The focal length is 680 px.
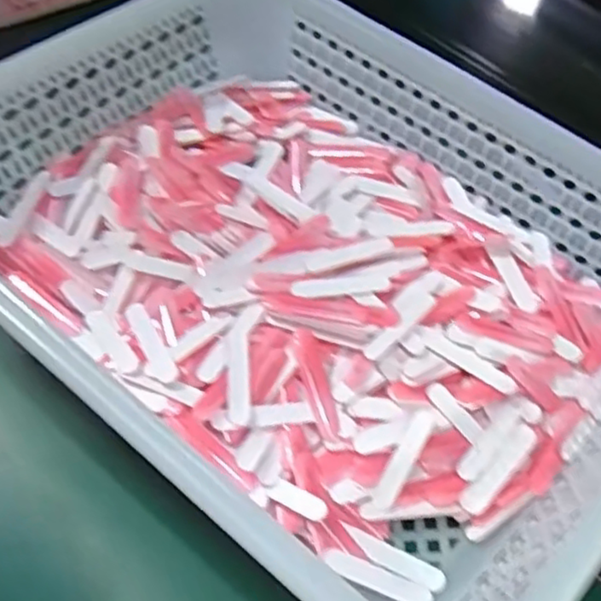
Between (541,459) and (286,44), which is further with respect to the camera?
(286,44)

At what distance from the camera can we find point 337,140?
1.392ft

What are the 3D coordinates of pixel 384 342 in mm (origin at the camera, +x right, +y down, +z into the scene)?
(43, 22, 332)

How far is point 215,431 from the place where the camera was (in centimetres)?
30.6

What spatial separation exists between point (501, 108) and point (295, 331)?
0.164m

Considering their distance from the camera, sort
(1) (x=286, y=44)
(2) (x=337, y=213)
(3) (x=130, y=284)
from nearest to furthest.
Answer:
(3) (x=130, y=284)
(2) (x=337, y=213)
(1) (x=286, y=44)

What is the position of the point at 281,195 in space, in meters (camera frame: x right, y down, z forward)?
(-0.008, -0.057, 0.397)

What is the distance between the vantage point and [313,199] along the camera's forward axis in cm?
39.5

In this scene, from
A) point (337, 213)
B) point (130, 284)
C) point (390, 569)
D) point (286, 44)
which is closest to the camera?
point (390, 569)

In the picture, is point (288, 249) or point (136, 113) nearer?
point (288, 249)

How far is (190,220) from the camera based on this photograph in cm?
36.6

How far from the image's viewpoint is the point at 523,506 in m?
0.303

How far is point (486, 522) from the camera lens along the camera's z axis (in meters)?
0.301

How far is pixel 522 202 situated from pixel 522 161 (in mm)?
23

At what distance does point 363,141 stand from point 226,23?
110mm

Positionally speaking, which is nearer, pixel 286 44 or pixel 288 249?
pixel 288 249

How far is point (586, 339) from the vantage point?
33.9 cm

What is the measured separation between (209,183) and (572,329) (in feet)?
0.698

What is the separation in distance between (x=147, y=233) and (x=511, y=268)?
0.192 metres

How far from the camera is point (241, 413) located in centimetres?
30.9

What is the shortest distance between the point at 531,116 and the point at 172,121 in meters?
0.205

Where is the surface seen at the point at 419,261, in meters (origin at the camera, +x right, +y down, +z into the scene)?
(0.066, -0.020, 0.367)

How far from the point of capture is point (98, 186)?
1.252 ft
